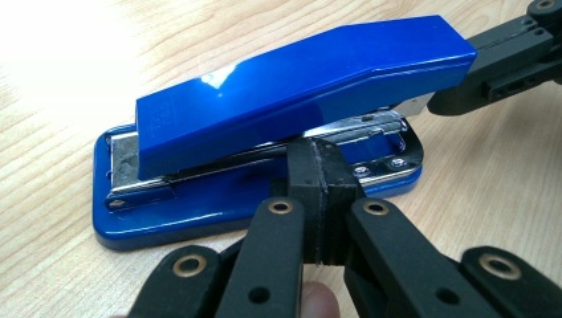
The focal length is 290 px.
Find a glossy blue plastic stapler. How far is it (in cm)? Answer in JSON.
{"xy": [188, 164], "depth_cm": 9.0}
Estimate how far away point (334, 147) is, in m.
0.085
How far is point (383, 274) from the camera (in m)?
0.042
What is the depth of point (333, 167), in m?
0.070
